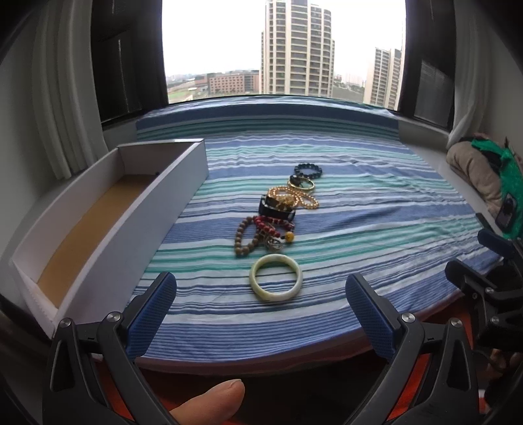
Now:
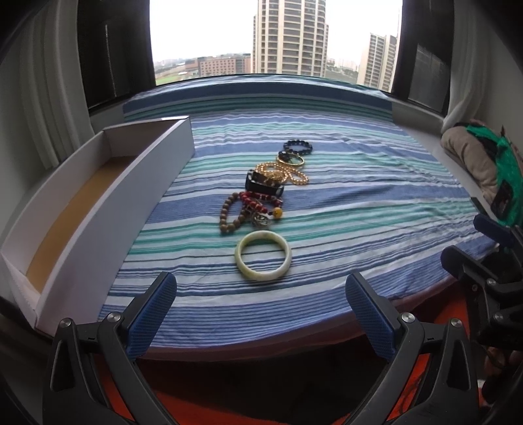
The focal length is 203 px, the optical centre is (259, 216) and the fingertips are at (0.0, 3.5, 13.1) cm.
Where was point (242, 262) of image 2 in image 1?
[256, 283]
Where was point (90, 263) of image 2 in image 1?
[108, 280]
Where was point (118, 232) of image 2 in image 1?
[135, 251]
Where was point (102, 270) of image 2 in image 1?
[119, 286]
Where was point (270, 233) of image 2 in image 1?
[282, 257]
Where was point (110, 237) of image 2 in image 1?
[128, 256]
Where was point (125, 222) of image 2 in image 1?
[142, 241]
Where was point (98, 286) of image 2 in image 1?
[115, 302]
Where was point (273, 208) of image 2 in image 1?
[285, 232]
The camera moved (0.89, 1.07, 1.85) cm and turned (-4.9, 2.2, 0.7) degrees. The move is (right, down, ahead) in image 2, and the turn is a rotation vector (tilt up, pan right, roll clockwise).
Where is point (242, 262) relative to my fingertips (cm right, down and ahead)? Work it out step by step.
Same point in image 1: (256, 283)
Lens distortion: small
With the camera's turn undone = (256, 283) rotated by (4.9, -2.2, -0.7) degrees = (249, 264)
Disparity in x = 249 - 242 = 7 px, too small to triangulate
Depth: about 26.4 cm
Right of the camera: about -2.3 cm
Down from the camera: about 6.2 cm
From the fingertips = (right, down, depth) - fingertips = (-2.3, 6.2, 26.4) - (0.0, 3.5, 13.1) = (-2.3, 2.7, 13.3) cm
Would the fingertips close on that exact spot? no
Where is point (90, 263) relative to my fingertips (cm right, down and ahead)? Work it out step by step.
Same point in image 1: (108, 280)
Lens distortion: too large to triangulate
Depth: about 19.1 cm
Right of the camera: about -22.4 cm
Down from the camera: about 6.2 cm
From the fingertips = (right, down, depth) - fingertips = (-22.4, 6.2, 19.1) - (0.0, 3.5, 13.1) = (-22.4, 2.7, 6.0) cm
Would the fingertips close on that exact spot? no
